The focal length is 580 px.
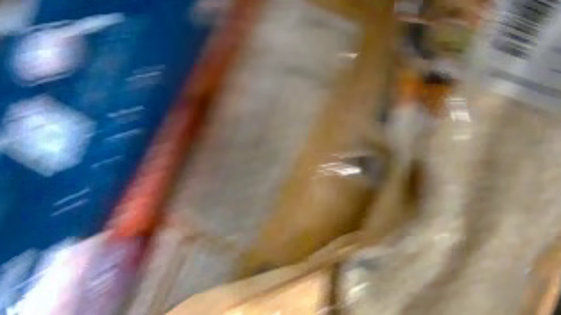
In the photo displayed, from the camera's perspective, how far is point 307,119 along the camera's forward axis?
19.2 centimetres

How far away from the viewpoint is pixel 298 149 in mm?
193

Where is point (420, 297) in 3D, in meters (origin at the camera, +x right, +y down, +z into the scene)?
(0.043, 0.044, 0.179)

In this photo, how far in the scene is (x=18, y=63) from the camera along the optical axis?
0.164 m

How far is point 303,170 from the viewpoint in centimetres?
19.3

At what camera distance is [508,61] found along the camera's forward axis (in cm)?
17.7

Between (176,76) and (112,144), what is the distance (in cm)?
2.9

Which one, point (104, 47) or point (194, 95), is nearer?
point (104, 47)

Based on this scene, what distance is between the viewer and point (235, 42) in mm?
192

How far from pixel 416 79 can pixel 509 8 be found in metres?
0.033

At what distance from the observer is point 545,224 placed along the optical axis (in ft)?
0.581

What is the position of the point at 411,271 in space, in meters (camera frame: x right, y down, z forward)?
(0.041, 0.036, 0.181)

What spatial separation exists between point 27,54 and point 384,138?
0.362 ft

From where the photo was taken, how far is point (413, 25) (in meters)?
0.187

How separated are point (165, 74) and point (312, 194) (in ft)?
0.199

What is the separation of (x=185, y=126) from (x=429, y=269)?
0.090m

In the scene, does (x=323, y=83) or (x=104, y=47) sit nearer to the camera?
(x=104, y=47)

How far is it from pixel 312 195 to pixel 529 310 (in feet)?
0.253

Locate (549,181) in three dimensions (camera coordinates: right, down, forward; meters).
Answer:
(0.080, 0.008, 0.176)

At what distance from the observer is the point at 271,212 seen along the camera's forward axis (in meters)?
0.192

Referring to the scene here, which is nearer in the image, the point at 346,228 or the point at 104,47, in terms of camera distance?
the point at 104,47
